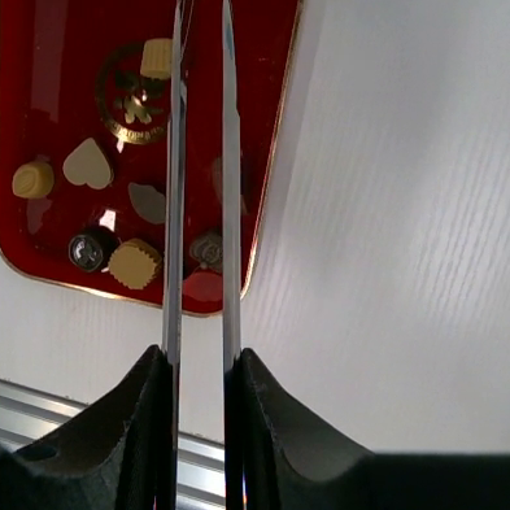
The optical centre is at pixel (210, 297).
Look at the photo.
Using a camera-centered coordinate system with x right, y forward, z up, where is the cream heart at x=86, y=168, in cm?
(-7.3, 29.8, 7.6)
